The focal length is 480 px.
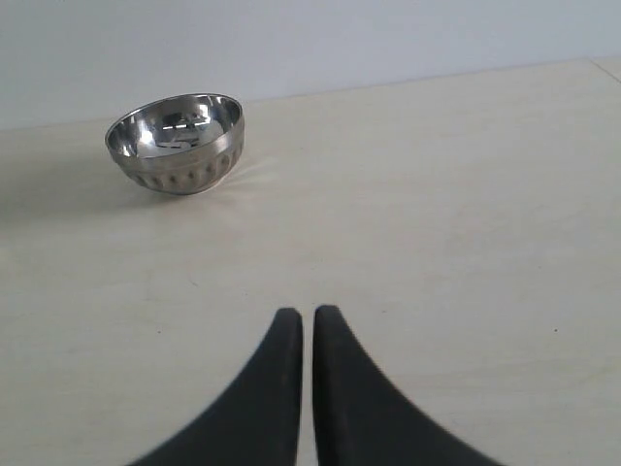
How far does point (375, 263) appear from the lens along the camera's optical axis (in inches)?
14.94

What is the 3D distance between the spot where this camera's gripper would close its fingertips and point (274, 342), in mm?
26

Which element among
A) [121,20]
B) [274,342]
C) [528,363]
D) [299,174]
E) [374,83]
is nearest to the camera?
[274,342]

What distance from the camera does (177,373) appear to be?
0.32 m

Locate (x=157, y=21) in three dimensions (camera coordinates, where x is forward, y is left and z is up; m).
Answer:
(0.605, 0.190, 0.242)

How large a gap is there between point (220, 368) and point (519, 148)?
36.5 cm

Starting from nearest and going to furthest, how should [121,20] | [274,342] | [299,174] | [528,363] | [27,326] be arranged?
[274,342]
[528,363]
[27,326]
[299,174]
[121,20]

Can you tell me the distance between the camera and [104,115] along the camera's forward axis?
68.2cm

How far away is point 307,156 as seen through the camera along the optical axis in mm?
529

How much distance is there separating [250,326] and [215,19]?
1.393 feet

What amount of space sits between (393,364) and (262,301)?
11.0 centimetres

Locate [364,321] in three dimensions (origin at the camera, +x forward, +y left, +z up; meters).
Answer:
(0.333, -0.038, -0.075)

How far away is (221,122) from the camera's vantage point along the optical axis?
1.661 feet

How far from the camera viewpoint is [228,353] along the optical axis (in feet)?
1.07

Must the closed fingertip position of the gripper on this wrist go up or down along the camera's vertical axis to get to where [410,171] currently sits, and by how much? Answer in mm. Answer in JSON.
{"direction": "up", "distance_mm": 76}

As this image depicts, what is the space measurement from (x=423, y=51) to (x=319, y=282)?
0.40 m

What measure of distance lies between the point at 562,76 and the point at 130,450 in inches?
24.74

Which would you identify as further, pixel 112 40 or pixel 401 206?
pixel 112 40

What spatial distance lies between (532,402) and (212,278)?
24.2cm

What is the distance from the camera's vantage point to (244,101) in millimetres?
674

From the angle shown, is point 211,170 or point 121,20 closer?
point 211,170

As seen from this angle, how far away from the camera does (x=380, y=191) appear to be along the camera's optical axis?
1.507 ft

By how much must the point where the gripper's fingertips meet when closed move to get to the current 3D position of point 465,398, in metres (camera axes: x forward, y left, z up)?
(0.159, -0.091, -0.075)

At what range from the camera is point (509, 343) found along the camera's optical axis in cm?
30.6

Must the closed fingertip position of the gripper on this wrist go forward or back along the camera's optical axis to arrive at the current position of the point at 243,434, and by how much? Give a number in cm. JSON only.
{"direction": "back", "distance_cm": 5.4}

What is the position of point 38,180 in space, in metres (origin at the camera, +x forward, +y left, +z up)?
(0.561, 0.314, 0.040)

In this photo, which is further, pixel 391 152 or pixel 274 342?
pixel 391 152
